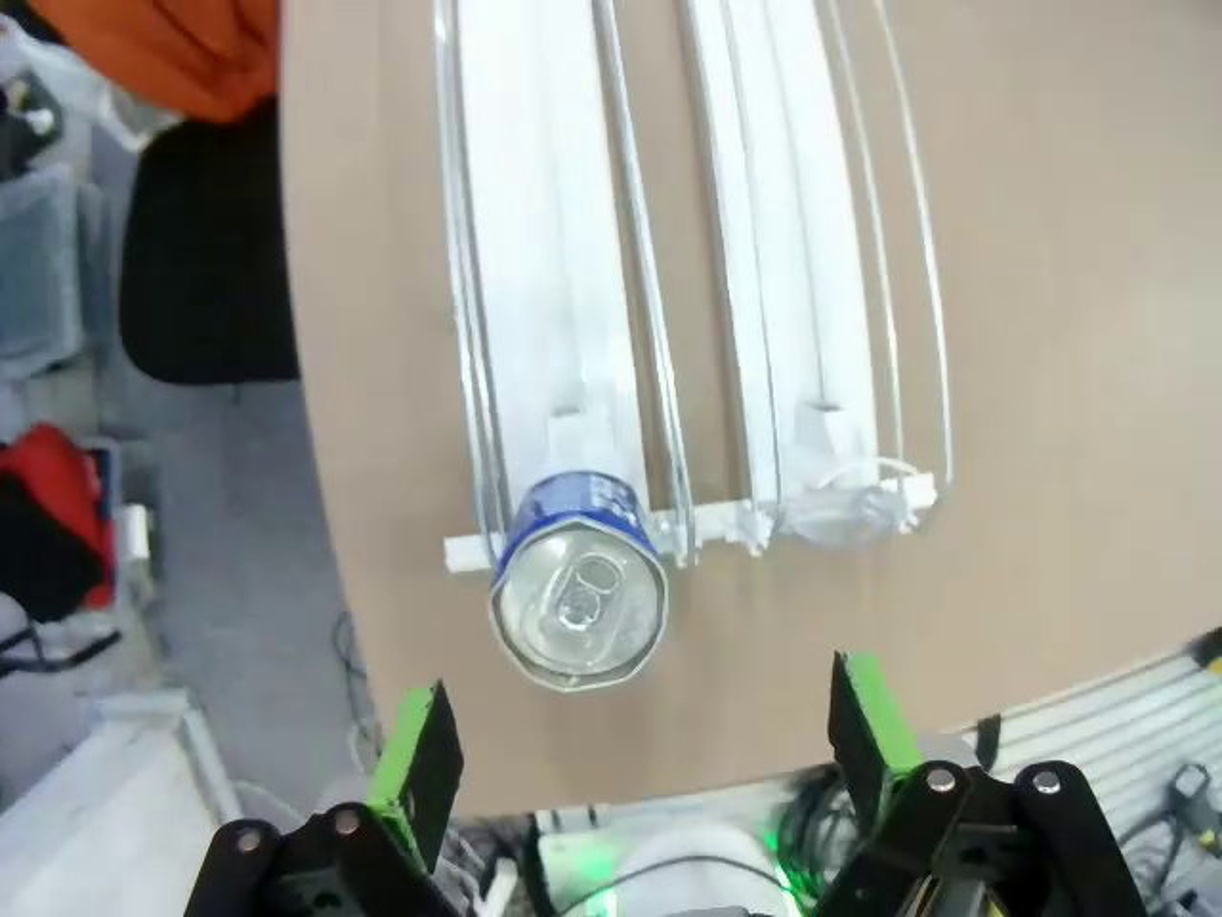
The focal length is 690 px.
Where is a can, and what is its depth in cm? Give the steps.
Position in the image: (579, 587)
Endpoints: (495, 581), (665, 581)
Apparent span = 665 - 495 = 170 px
Physical span: about 4.8 cm
Depth = focal length * physical span / apparent span = 690 * 4.8 / 170 = 19.5 cm
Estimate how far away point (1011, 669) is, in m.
0.365
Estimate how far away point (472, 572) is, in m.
0.334
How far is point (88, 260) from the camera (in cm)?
104.2
